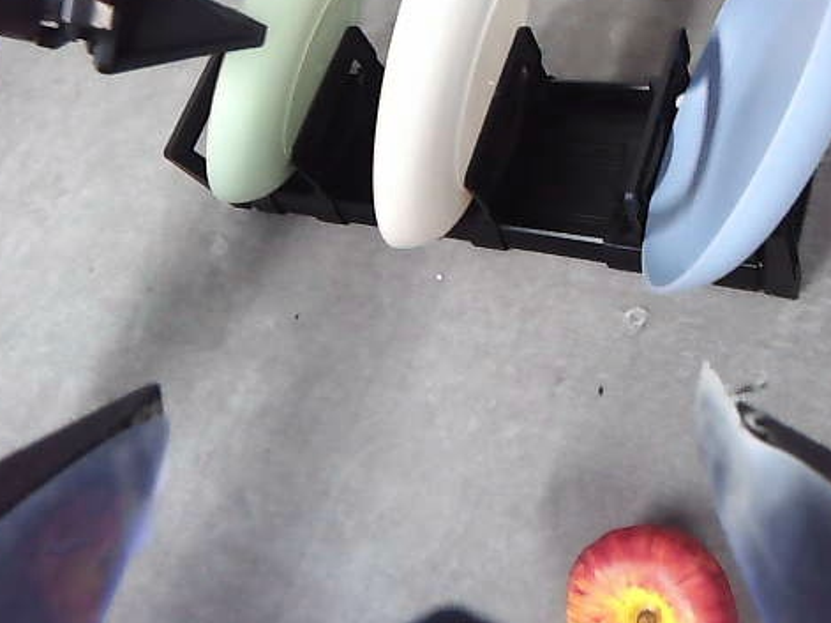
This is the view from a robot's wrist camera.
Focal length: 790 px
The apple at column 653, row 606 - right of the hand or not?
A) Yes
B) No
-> A
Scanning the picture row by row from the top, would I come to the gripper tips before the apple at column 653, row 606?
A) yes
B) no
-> A
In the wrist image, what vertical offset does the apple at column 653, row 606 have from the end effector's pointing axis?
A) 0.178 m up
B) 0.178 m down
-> B
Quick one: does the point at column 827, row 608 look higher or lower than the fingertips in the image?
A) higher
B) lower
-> B
